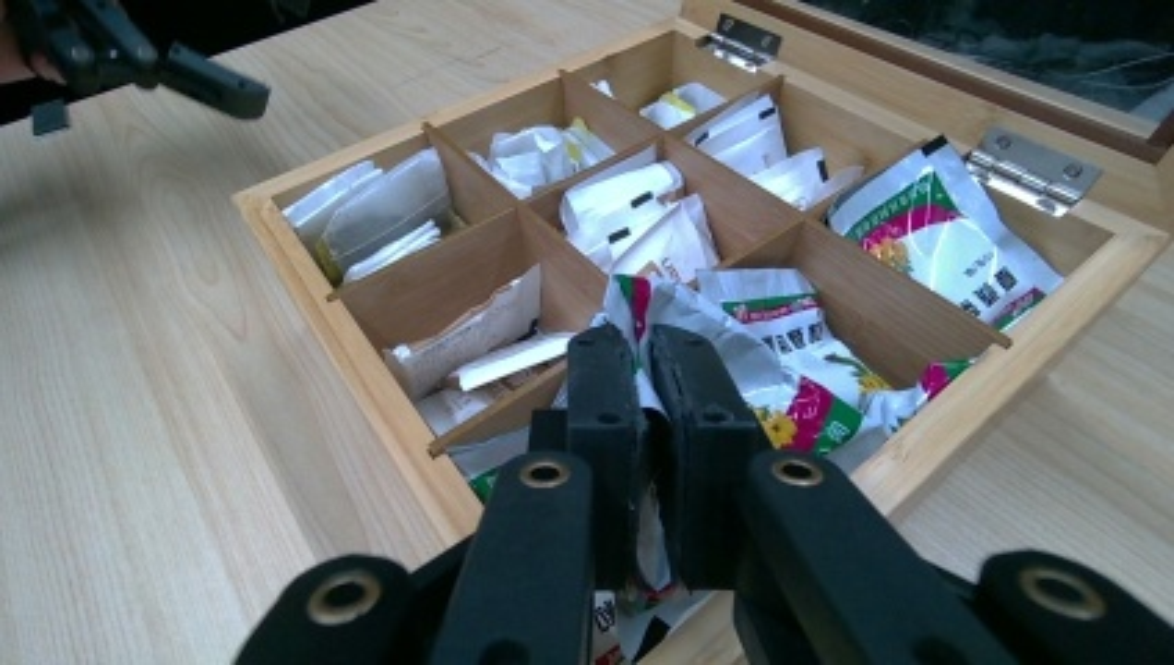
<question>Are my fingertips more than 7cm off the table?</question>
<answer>Yes</answer>
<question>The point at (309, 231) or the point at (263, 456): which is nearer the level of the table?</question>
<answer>The point at (263, 456)</answer>
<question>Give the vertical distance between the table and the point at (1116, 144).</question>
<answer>9cm</answer>
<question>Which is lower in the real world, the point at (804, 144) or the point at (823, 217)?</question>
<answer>The point at (804, 144)</answer>
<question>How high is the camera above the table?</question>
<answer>21cm</answer>
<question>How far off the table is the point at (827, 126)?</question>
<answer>6cm</answer>
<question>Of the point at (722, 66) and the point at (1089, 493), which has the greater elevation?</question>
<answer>The point at (722, 66)</answer>
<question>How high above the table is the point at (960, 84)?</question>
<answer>9cm</answer>
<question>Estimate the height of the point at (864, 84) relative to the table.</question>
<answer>8cm</answer>
